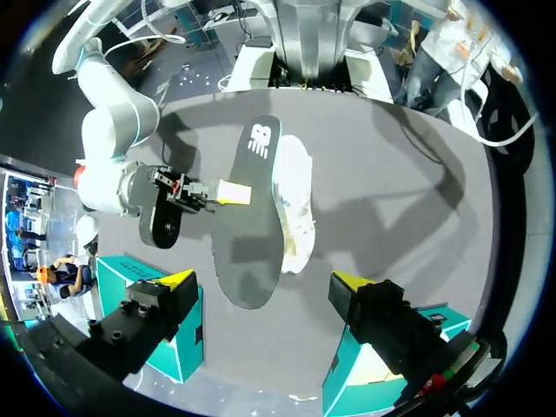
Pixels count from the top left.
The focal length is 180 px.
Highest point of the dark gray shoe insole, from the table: 9 in.
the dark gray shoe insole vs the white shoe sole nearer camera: The dark gray shoe insole.
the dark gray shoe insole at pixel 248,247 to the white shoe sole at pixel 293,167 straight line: 9 in.
